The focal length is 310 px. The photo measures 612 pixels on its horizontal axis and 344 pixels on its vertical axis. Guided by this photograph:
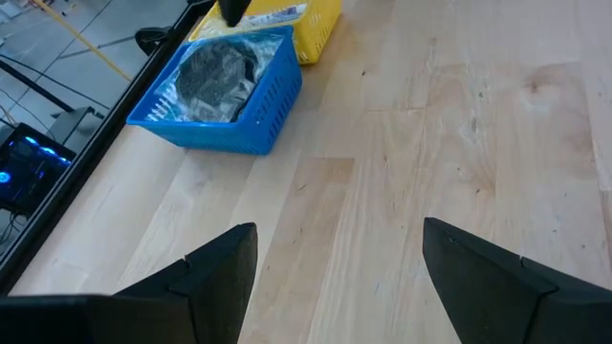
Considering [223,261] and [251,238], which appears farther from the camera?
[251,238]

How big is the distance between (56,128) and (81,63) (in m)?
1.365

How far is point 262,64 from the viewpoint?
0.880ft

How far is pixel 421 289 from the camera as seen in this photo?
175mm

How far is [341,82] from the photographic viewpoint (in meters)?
0.292

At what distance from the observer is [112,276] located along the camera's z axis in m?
0.284

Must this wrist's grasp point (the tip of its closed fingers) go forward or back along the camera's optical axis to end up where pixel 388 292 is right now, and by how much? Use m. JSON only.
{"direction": "forward", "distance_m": 0.072}

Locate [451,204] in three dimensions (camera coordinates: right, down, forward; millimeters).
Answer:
(89, 18, 192)

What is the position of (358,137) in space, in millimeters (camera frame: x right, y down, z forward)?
(40, -31, 250)

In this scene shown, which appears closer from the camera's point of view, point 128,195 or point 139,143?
point 128,195

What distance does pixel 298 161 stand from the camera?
26.2cm

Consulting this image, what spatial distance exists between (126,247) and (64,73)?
434.3 centimetres

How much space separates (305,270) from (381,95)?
0.157m

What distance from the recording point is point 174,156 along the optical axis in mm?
343

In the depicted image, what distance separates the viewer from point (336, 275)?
19.9 centimetres

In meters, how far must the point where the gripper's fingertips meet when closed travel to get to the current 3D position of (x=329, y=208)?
0.117

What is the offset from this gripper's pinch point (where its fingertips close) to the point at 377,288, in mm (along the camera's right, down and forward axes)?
(31, 49, 76)

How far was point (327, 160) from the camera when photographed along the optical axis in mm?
251

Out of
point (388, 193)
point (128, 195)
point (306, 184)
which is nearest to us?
point (388, 193)

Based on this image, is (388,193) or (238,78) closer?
(388,193)

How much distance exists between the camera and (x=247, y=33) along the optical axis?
290 mm

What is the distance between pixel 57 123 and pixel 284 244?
326.5 centimetres

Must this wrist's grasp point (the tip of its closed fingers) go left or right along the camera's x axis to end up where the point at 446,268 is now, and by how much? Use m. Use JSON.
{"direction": "right", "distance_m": 0.030}

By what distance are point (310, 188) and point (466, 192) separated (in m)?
0.109

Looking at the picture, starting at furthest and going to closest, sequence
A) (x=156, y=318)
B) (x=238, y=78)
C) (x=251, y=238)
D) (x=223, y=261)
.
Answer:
(x=238, y=78) > (x=251, y=238) > (x=223, y=261) > (x=156, y=318)

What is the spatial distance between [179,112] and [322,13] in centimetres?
17.1

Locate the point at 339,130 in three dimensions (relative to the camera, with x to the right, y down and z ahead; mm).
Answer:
(26, -38, 262)
